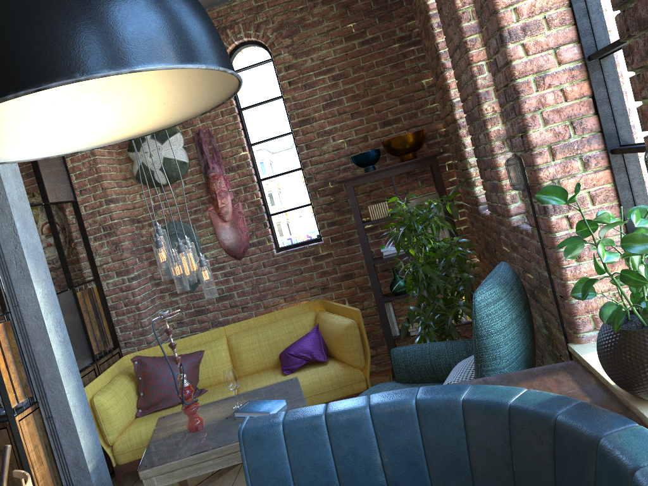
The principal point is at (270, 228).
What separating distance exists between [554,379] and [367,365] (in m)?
2.04

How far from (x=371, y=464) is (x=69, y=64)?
1806mm

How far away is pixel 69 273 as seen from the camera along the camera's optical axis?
4.23 meters

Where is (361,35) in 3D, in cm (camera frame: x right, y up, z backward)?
(70, 151, -438)

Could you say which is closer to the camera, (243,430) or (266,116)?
(243,430)

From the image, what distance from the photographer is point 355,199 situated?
13.7 feet

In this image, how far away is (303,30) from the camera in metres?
4.45

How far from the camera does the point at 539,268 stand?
2.40m

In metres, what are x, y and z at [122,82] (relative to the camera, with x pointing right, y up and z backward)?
(-0.32, 0.31, -1.19)

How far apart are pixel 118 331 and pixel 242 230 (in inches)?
52.6

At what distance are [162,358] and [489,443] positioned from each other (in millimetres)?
2838

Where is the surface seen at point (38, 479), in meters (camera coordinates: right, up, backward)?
(-1.41, -1.52, -3.38)

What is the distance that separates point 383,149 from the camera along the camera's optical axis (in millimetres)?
4429

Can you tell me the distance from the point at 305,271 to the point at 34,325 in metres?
2.13

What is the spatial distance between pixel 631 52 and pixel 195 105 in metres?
0.89

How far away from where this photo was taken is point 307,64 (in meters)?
4.48

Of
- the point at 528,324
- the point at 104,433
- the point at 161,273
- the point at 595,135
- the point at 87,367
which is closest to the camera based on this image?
the point at 595,135

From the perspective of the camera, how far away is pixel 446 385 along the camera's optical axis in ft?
6.75

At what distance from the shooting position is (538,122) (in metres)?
2.05

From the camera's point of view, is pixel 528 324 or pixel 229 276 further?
pixel 229 276

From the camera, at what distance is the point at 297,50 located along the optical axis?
176 inches

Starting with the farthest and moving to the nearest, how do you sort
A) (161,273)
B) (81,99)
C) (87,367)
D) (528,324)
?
(87,367) > (161,273) > (528,324) > (81,99)

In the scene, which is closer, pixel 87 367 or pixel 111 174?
pixel 87 367
